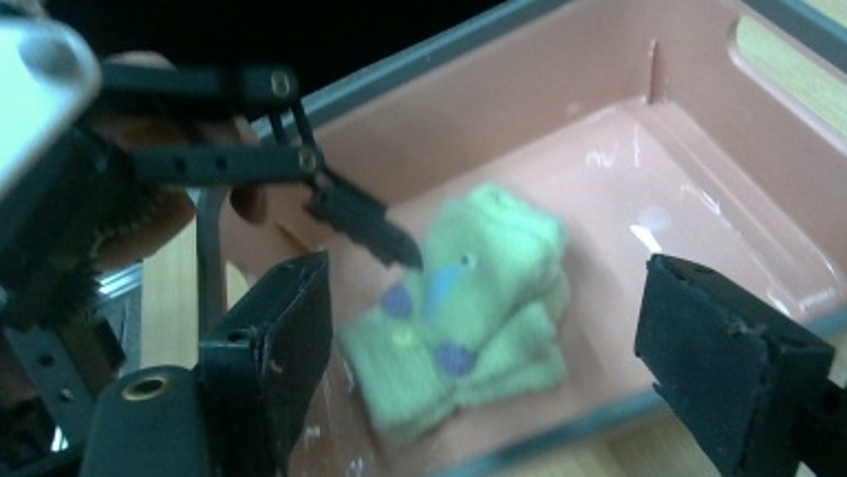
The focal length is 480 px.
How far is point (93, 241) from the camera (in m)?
0.107
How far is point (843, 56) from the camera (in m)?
0.168
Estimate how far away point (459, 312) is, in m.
0.204
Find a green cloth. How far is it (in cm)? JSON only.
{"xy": [451, 347], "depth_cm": 20.3}
